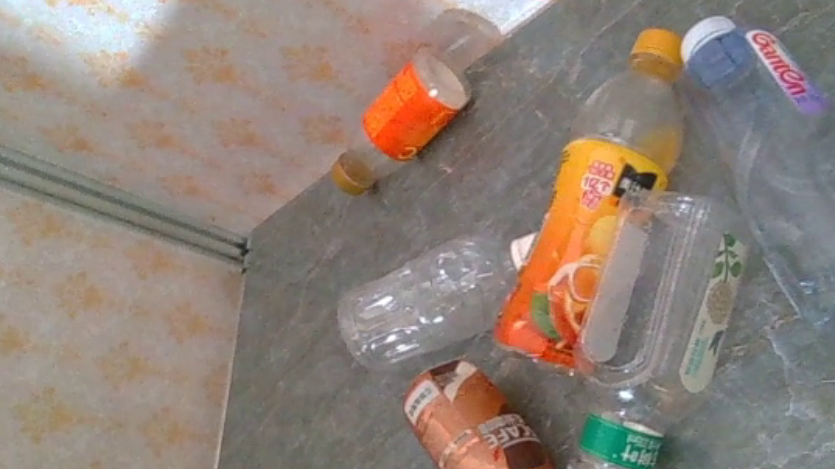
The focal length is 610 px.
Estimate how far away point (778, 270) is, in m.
0.26
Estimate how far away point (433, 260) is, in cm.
41.3
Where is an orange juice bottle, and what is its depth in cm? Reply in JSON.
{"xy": [625, 145], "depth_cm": 32.9}
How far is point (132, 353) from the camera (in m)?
0.73
